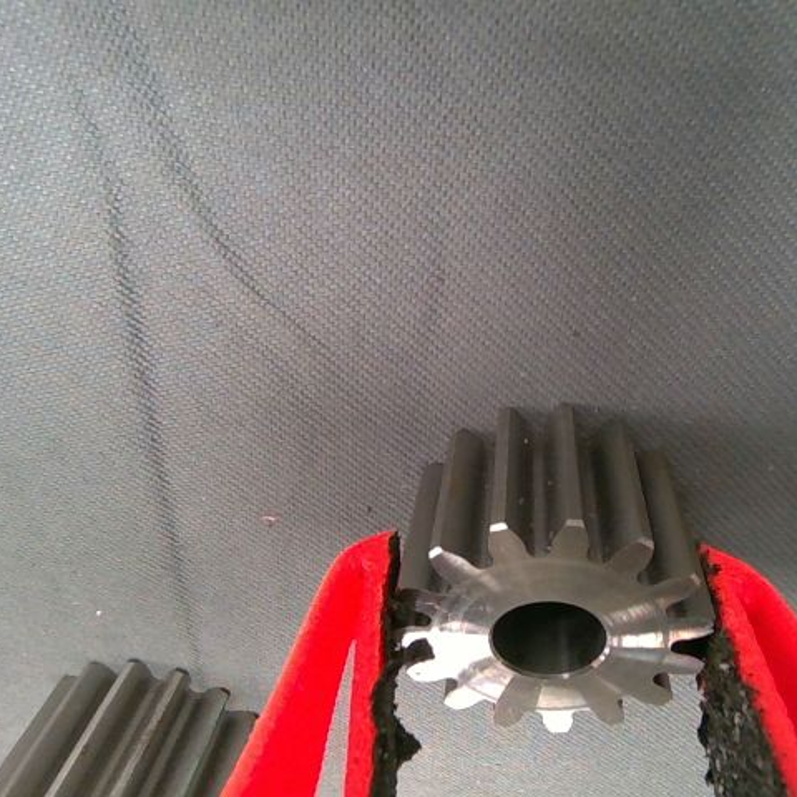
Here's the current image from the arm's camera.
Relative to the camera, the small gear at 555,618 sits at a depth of 9 cm.
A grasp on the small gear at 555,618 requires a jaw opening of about 4 cm.
